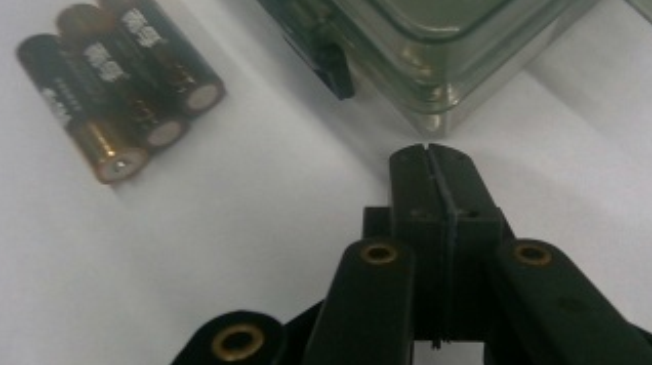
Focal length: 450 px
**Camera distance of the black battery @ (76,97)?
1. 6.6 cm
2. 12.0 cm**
2

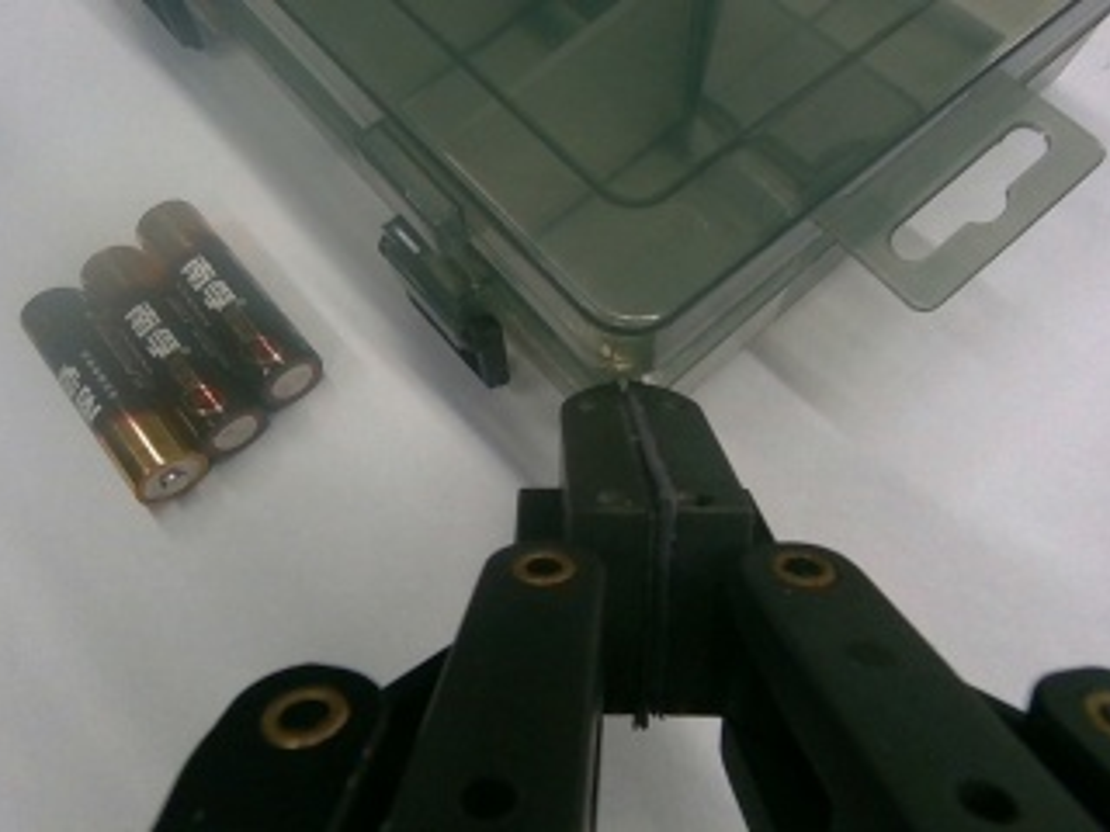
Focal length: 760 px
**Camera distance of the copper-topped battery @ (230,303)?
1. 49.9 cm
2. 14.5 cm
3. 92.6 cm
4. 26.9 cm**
2

